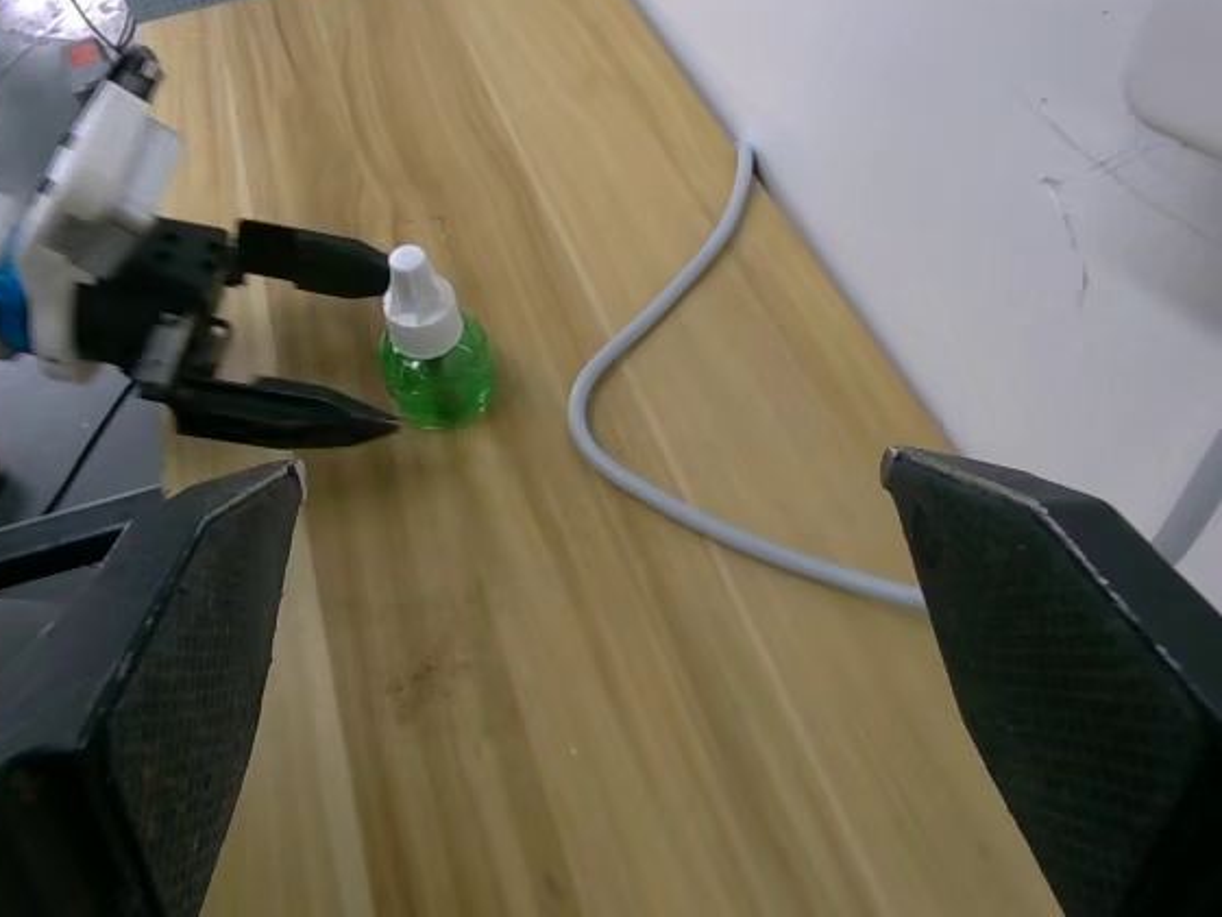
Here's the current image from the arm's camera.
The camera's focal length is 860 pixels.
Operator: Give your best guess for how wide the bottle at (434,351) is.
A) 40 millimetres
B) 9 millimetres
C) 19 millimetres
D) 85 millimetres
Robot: A)
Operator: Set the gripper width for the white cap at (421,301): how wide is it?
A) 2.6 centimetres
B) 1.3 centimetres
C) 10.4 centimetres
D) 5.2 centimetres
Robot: A)
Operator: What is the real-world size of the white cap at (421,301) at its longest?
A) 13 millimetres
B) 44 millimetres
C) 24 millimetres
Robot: B)
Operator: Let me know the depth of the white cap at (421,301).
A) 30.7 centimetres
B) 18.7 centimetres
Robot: A)
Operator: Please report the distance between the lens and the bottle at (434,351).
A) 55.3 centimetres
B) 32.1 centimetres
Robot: B)
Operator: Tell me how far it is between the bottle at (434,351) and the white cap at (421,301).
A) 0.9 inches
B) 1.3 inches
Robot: A)
